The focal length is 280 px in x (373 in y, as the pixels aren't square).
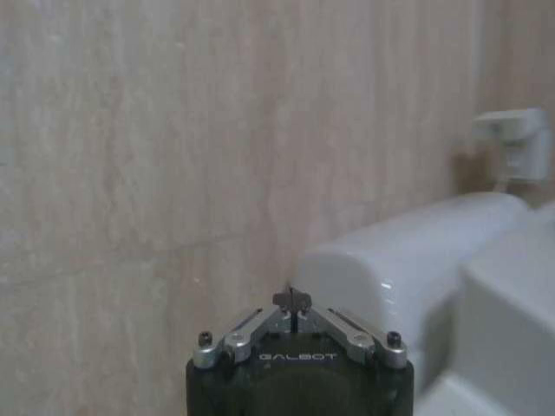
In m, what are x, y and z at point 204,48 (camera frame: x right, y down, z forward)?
(-0.078, -0.129, 0.291)

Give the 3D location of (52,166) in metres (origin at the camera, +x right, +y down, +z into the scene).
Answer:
(-0.173, -0.028, 0.215)

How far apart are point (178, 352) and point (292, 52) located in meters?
0.308

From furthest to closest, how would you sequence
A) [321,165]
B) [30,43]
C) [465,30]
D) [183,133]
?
1. [465,30]
2. [321,165]
3. [183,133]
4. [30,43]

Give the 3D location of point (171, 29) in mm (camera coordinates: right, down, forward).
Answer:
(-103, -134, 269)

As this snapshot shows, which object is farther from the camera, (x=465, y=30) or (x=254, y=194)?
(x=465, y=30)

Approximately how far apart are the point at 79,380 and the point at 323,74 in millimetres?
399

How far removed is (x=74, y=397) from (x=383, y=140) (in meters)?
0.522

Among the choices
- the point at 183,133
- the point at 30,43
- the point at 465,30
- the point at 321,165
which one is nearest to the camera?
the point at 30,43

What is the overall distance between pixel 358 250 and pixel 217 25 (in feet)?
0.778

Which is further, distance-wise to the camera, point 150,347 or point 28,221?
point 150,347

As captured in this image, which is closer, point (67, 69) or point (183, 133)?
point (67, 69)

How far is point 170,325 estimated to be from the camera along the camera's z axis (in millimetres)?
290

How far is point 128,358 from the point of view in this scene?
0.281 meters

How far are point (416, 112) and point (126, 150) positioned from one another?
575 millimetres

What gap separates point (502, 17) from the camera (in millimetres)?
692

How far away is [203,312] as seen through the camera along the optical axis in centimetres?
30.2

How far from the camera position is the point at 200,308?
29.9 cm

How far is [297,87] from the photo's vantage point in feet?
1.235

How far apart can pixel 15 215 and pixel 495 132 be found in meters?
0.817

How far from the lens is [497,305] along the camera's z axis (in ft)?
0.699

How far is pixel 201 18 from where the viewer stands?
28.9 cm

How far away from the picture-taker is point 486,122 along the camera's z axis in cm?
64.0
